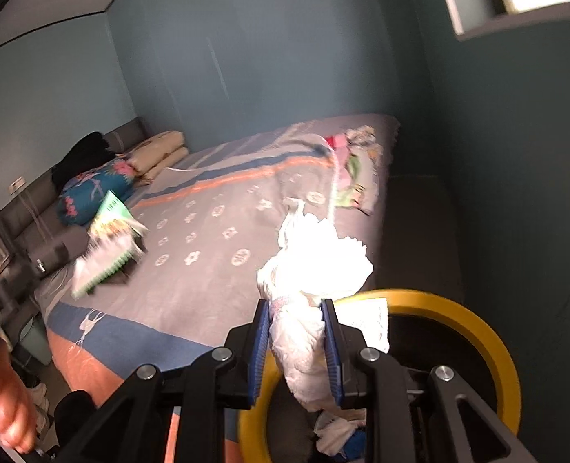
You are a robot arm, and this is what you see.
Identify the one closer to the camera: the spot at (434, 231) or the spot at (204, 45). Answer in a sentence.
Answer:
Of the spot at (434, 231) and the spot at (204, 45), the one in front from the camera's view is the spot at (434, 231).
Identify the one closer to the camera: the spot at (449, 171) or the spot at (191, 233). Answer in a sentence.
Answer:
Of the spot at (449, 171) and the spot at (191, 233), the one in front from the camera's view is the spot at (191, 233).
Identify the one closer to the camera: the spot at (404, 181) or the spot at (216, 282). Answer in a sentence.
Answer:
Of the spot at (404, 181) and the spot at (216, 282), the one in front from the camera's view is the spot at (216, 282).
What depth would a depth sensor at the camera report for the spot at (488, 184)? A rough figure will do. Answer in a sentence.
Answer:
The depth of the spot at (488, 184) is 49 centimetres.
